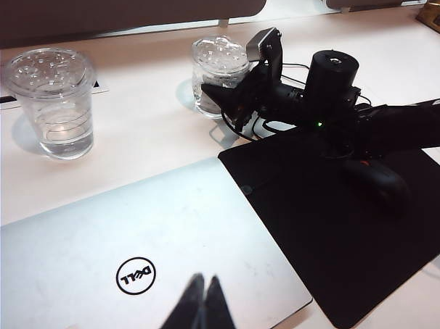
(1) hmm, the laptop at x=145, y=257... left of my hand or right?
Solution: That's left.
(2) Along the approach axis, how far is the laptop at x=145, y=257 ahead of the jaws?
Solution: 20.1 centimeters along the approach axis.
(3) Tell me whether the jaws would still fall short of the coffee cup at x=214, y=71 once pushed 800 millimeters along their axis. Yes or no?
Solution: No
